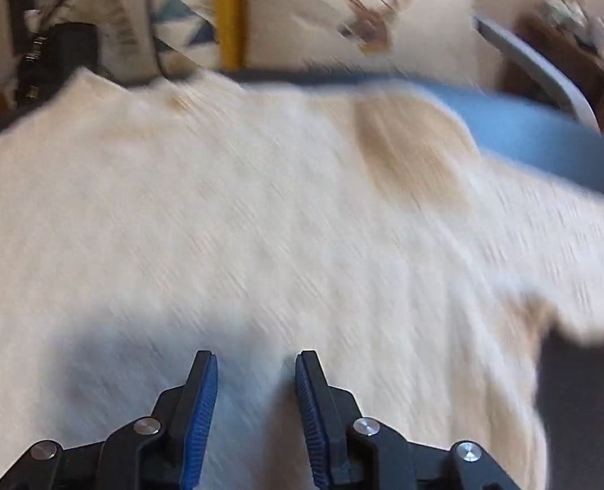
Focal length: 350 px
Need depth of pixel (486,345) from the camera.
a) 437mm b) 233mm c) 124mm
c
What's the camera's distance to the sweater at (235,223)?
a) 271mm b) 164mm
b
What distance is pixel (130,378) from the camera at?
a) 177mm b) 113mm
b
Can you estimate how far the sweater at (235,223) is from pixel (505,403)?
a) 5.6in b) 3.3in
a
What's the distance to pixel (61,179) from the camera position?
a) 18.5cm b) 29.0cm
a
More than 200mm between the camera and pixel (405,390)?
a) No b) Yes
a
